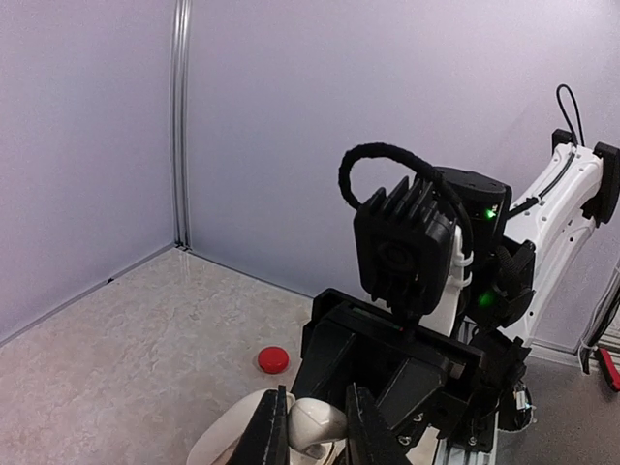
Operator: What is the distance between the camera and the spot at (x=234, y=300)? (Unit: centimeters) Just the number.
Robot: 66.9
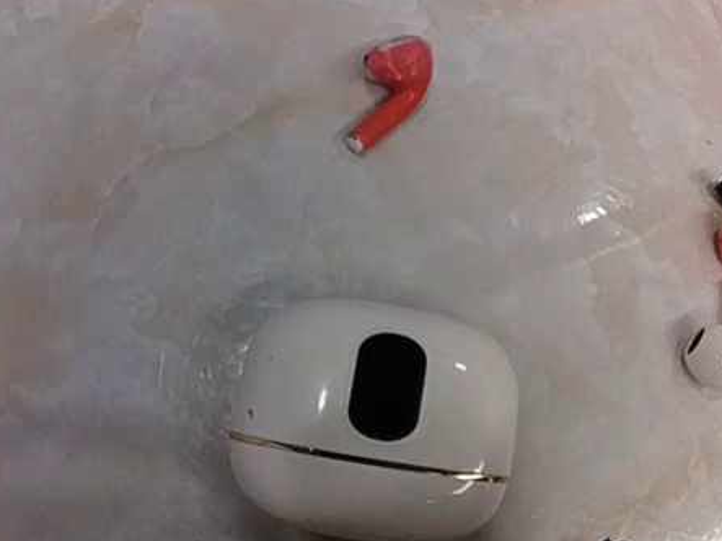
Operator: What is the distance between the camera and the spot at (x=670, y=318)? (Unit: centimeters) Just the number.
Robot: 12.9
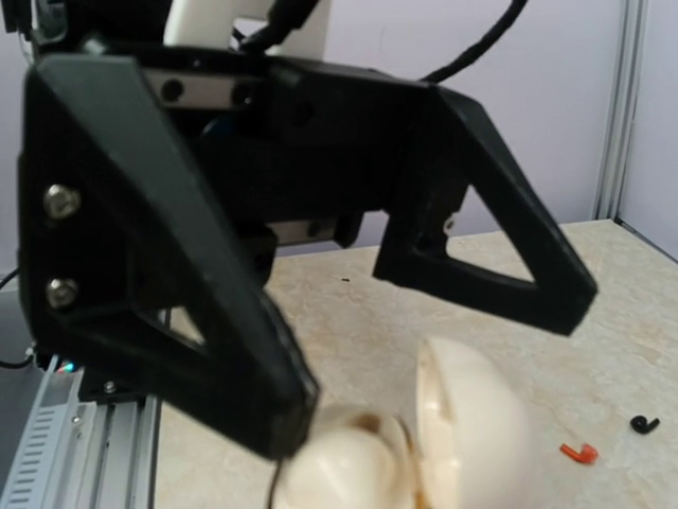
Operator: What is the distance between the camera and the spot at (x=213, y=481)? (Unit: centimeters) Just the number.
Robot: 41.4
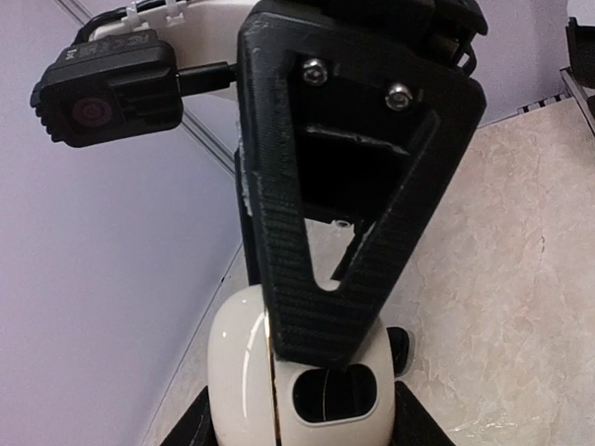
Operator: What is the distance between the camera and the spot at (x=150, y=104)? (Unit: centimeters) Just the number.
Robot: 10.6
